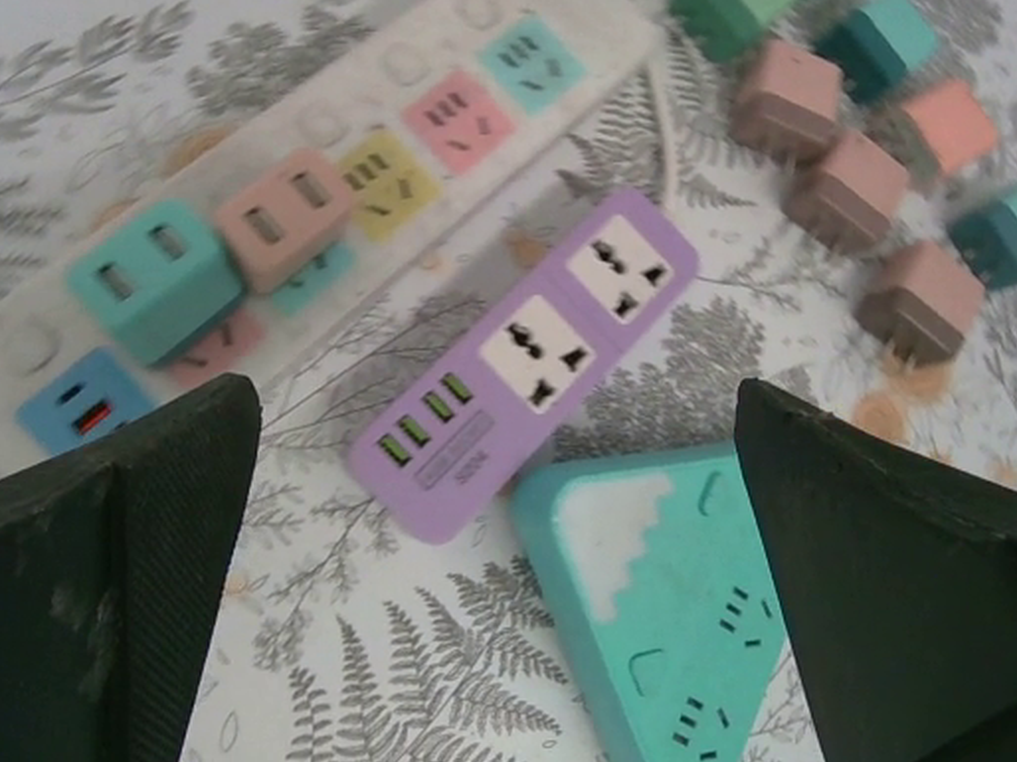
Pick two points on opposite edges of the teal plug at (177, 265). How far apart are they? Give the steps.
True span: about 4.0 cm
Opposite edges: (103, 325), (218, 234)
Span in pixels = sqrt((218 - 103)^2 + (325 - 234)^2) = 147 px
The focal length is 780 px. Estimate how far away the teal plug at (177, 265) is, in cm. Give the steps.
Depth = focal length * true span / span in pixels = 780 * 4.0 / 147 = 21.2 cm
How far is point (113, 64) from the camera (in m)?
0.31
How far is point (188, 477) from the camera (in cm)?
11.7
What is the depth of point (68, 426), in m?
0.25
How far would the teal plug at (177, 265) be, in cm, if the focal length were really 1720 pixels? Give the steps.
Depth = focal length * true span / span in pixels = 1720 * 4.0 / 147 = 46.8 cm
